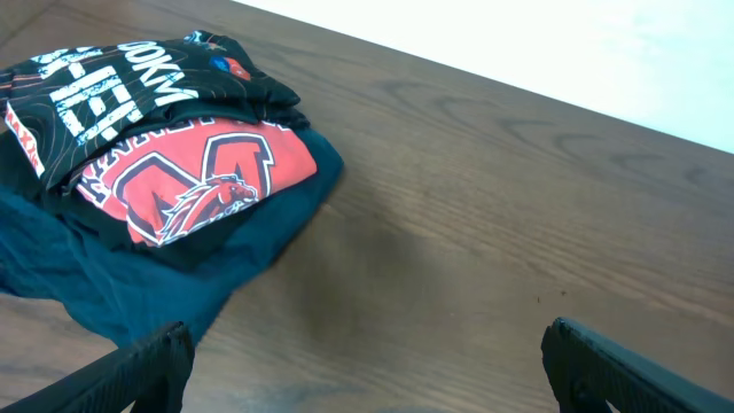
Question: In order to align with the navy cloth located at <123, 294>, should the arm translate left or right?
Answer: left

Question: Before approaching the jersey located at <80, 92>, how far must I move horizontally and vertically to be lined up?
Answer: 23.3 cm to the left; 2.5 cm up

Question: tcp to the jersey located at <80, 92> along the approach axis, how far
Answer: 23.6 cm

Question: How far is the navy cloth located at <123, 294> in front of your fingers, counting only the direction they point?
Answer: 16.5 cm

